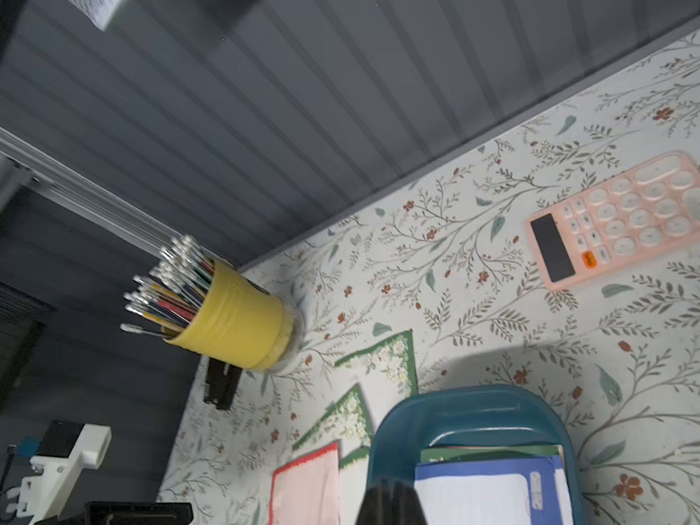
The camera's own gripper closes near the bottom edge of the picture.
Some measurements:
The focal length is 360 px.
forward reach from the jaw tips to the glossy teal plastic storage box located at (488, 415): 16.8cm
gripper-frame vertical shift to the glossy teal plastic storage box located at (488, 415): Down: 12.7cm
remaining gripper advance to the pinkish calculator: 24.9cm
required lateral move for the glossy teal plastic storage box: Right
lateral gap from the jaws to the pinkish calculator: Right: 21.1cm
